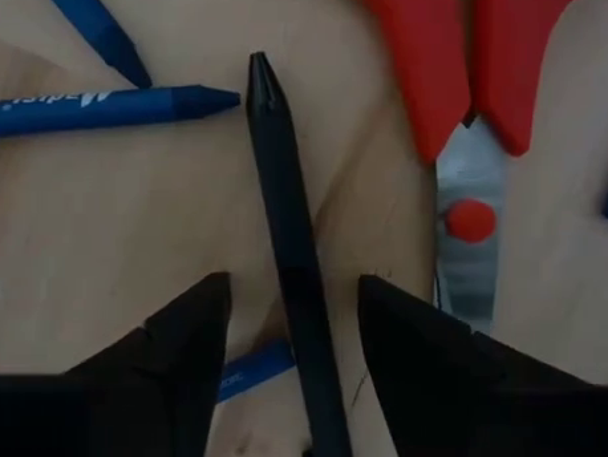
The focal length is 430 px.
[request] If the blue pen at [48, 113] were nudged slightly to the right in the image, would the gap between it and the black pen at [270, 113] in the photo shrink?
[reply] yes
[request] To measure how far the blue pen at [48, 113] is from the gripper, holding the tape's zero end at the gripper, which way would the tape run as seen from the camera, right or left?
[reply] left
